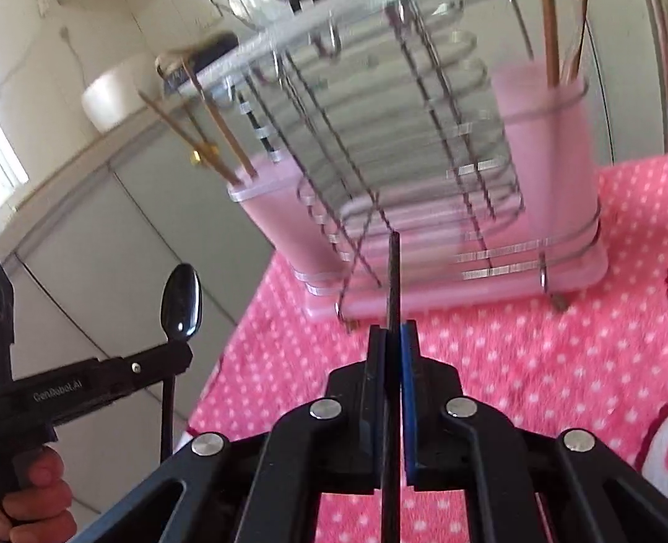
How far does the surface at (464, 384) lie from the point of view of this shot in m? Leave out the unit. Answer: 0.258
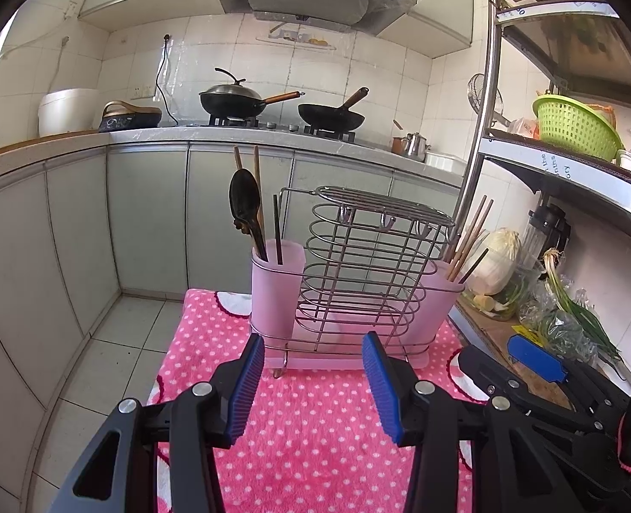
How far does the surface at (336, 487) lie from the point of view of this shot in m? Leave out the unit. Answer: 0.196
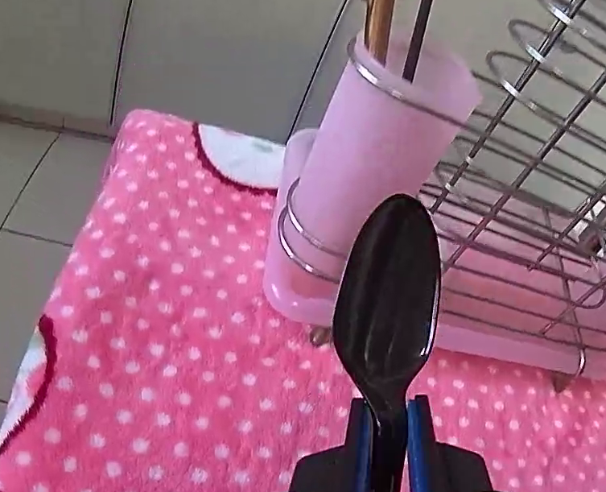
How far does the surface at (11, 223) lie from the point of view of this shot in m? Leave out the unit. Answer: 0.850
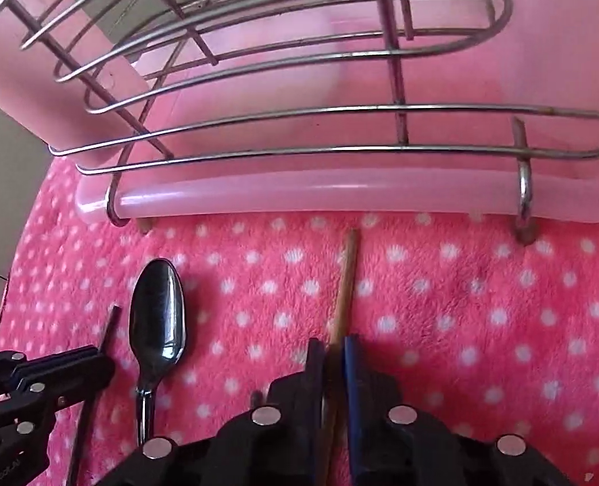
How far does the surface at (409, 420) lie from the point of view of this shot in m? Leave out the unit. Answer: 0.071
